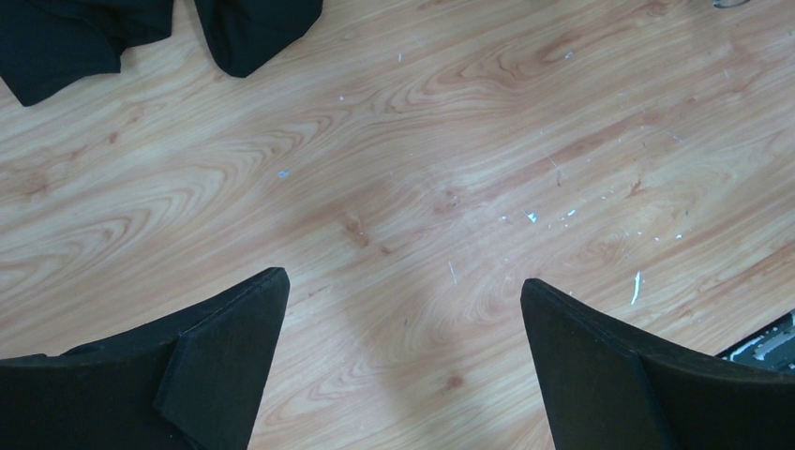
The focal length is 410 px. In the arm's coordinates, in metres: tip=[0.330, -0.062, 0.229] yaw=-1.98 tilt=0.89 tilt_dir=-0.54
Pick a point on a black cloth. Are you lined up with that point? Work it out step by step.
Black cloth: pixel (65, 37)
Spot straight below the gripper: (367, 251)
Gap right in the image ≈ -0.221 m
Gap up in the image ≈ 0.153 m
Image right, in the arm's axes = (cos(yaw), sin(yaw)) = (cos(-1.98), sin(-1.98)) = (-0.398, -0.917)
Image up, in the arm's axes = (-sin(yaw), cos(yaw)) = (0.917, -0.398)
Move = gap right × image right + gap up × image up = -0.221 × (-0.398, -0.917) + 0.153 × (0.917, -0.398) = (0.228, 0.142) m
New position = tip + move = (0.330, -0.062) + (0.228, 0.142) = (0.558, 0.080) m
Length of the move = √(0.228² + 0.142²) = 0.269 m
Lined up (within 0.02 m)? 0.269 ≥ 0.02, so no
